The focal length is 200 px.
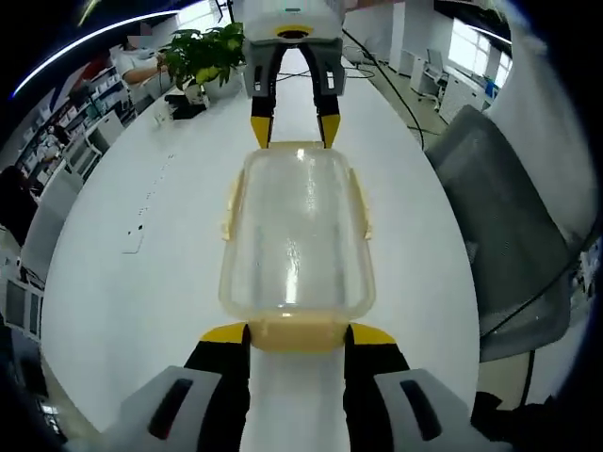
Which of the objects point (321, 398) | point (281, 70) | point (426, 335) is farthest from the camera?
point (281, 70)

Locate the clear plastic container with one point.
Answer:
(297, 235)

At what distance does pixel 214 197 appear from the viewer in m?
0.317

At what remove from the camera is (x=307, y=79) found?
0.595m

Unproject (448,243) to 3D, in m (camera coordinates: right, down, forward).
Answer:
(0.238, 0.016, 0.251)

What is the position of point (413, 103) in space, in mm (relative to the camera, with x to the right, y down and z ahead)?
(1671, -1894, 2077)

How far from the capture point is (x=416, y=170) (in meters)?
0.328

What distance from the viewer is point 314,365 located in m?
0.191

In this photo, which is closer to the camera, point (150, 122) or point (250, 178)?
point (250, 178)

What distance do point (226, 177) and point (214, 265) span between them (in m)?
0.168

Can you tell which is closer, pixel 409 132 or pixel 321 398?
pixel 321 398

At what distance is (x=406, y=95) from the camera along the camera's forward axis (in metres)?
2.206

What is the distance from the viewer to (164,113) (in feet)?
1.537

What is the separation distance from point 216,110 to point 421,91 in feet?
11.107

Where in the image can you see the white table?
(113,282)

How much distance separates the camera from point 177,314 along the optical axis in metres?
0.223

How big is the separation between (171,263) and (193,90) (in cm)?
64.2

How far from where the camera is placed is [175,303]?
231mm

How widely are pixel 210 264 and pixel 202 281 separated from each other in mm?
27
